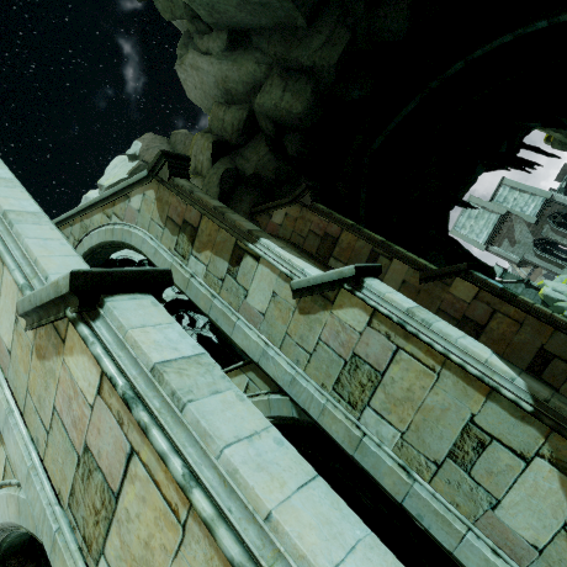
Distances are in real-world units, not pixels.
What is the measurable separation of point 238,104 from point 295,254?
11566mm

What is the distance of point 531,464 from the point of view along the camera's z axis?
4869 millimetres

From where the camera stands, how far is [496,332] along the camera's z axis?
407 inches

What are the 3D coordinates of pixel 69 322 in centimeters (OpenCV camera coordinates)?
(-186, 34, 349)

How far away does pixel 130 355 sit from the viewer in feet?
9.77

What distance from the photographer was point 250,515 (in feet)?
7.10

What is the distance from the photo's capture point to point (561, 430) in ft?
15.0

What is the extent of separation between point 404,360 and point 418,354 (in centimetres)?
24

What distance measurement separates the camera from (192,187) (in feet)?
31.8

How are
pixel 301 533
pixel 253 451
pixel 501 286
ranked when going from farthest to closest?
pixel 501 286
pixel 253 451
pixel 301 533

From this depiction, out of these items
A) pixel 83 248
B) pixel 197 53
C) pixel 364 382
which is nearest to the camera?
pixel 364 382

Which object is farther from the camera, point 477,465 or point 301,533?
point 477,465

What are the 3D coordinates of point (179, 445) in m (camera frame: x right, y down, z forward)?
(-0.64, 1.00, 2.46)

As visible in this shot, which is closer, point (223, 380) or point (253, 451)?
point (253, 451)

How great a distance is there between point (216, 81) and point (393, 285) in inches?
444

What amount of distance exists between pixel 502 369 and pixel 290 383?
142 inches

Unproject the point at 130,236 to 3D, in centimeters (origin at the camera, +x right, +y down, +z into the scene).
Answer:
(-427, -133, 1110)

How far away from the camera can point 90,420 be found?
3.28 metres

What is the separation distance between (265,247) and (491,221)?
1883 inches

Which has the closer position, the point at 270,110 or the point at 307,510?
the point at 307,510

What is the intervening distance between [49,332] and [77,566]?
2026 mm

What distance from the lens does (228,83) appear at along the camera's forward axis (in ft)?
52.5

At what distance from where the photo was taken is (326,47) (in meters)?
12.7
